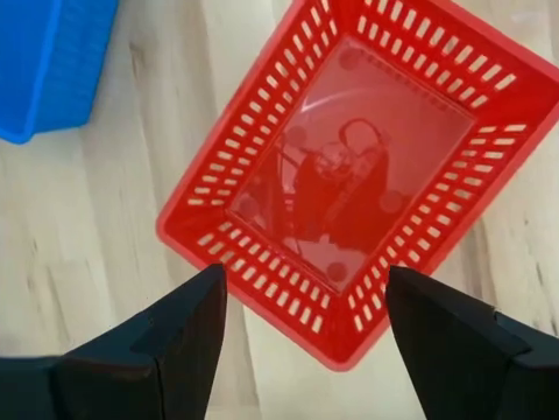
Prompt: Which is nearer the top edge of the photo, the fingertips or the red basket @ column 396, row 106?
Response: the red basket @ column 396, row 106

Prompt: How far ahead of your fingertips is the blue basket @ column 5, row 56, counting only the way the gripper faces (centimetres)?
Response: 17.3

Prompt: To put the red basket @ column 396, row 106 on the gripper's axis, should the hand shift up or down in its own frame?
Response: up

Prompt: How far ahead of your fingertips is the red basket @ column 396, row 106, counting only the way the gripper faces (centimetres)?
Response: 12.2

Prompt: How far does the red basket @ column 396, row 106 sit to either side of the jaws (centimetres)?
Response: 5.6 right

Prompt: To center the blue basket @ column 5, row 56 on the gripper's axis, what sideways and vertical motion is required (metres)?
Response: 0.192 left, then 0.067 up

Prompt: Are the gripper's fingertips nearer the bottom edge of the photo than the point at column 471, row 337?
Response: no

